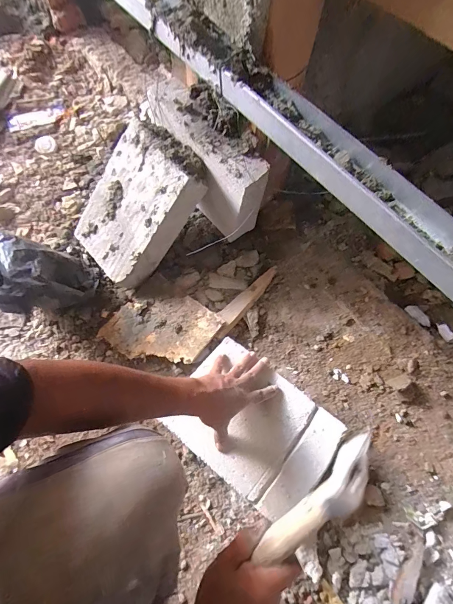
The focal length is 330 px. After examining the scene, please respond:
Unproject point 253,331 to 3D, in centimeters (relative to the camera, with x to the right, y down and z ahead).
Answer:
(5.7, 6.5, 72.2)

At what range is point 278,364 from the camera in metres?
0.700

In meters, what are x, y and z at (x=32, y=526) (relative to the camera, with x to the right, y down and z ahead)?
(-0.167, 0.194, 0.288)

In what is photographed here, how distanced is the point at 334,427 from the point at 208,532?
28.7 centimetres

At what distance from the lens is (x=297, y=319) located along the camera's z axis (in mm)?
738

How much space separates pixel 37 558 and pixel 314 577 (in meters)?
0.459

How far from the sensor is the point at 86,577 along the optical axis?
0.278 m

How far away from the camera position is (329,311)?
736 millimetres

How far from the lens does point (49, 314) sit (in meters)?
0.736

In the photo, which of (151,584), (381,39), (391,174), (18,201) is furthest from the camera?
(18,201)

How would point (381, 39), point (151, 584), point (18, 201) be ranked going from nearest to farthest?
1. point (151, 584)
2. point (381, 39)
3. point (18, 201)

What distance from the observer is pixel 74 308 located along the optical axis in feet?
2.401

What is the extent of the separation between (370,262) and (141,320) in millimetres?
545

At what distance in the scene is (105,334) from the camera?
2.343 feet

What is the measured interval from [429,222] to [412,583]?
0.572m

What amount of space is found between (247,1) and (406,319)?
0.628 meters

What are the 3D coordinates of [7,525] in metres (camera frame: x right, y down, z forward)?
(-0.191, 0.195, 0.291)

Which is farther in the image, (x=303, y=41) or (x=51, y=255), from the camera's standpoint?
(x=51, y=255)

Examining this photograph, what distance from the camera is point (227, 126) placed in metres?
0.617

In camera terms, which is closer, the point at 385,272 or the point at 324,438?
the point at 324,438

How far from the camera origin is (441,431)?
24.88 inches

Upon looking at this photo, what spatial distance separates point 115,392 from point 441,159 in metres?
0.987
